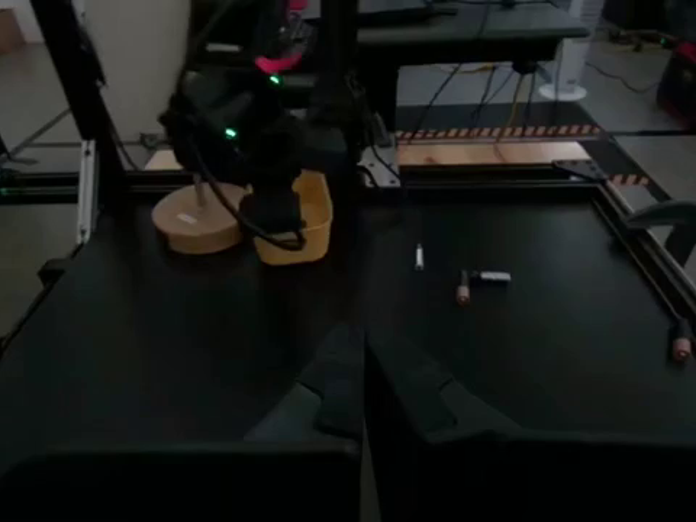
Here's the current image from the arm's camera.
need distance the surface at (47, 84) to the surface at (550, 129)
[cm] Looks like 354.7 cm.
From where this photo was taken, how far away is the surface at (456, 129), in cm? Roughly 292.3 cm.
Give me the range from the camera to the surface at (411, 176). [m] Somewhere near 0.756 m.
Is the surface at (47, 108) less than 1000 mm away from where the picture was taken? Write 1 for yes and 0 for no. 0
